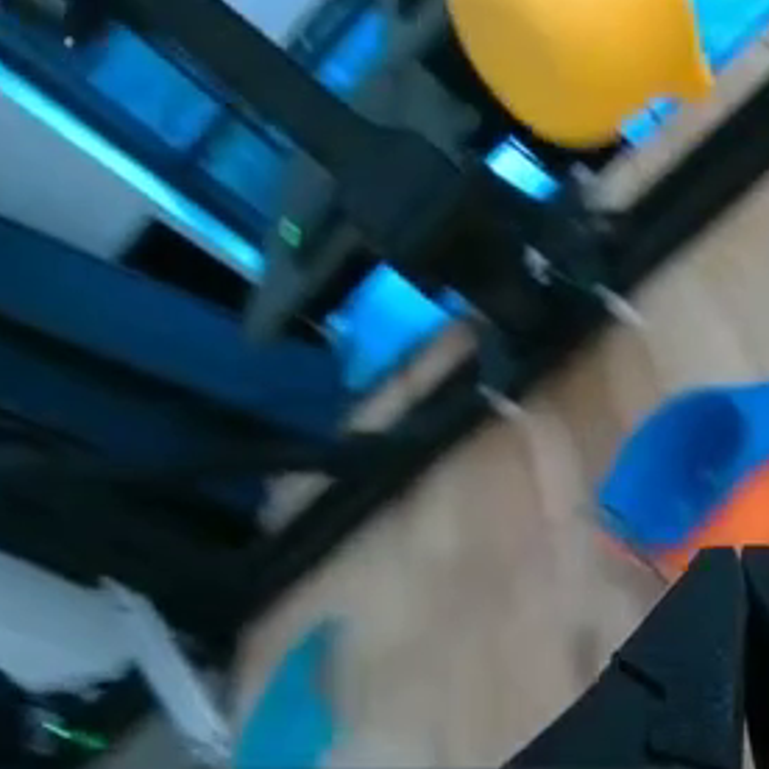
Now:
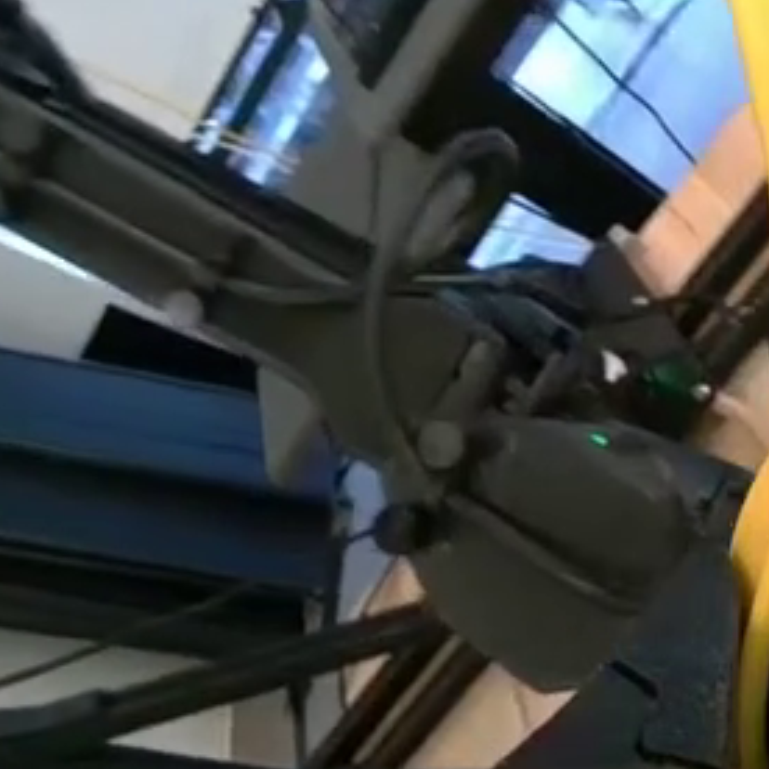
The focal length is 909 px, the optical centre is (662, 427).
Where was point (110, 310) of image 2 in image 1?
[154, 225]
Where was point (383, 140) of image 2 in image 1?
[404, 65]
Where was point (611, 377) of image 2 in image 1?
[534, 275]
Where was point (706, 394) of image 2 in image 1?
[607, 299]
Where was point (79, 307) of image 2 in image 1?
[120, 212]
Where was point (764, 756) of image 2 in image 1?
on the gripper
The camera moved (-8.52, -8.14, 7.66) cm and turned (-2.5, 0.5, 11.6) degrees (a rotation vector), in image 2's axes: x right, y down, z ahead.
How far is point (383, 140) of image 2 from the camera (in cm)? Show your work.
In image 1: (404, 65)
Lens distortion: small
Corrected for the turn = (404, 65) rotated by (2.5, -0.5, -11.6) degrees = (318, 79)
Shift in x = 318 - 383 = -65 px
Pixels from centre = 318 - 662 = -344 px
Depth = (focal length * move right - pixels from centre * move ahead) / shift = (909 * (-8.52) - (-344) * 7.66) / (-65) = (-7744.68 - (-2635.04)) / (-65) = -5109.64 / (-65) = 78.6 cm
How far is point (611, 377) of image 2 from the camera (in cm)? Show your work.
In image 1: (534, 275)
Lens distortion: small
Corrected for the turn = (534, 275) rotated by (2.5, -0.5, -11.6) degrees = (493, 264)
Shift in x = 493 - 611 = -118 px
Pixels from centre = 493 - 662 = -169 px
Depth = (focal length * move right - pixels from centre * move ahead) / shift = (909 * (-8.52) - (-169) * 7.66) / (-118) = (-7744.68 - (-1294.54)) / (-118) = -6450.14 / (-118) = 54.7 cm
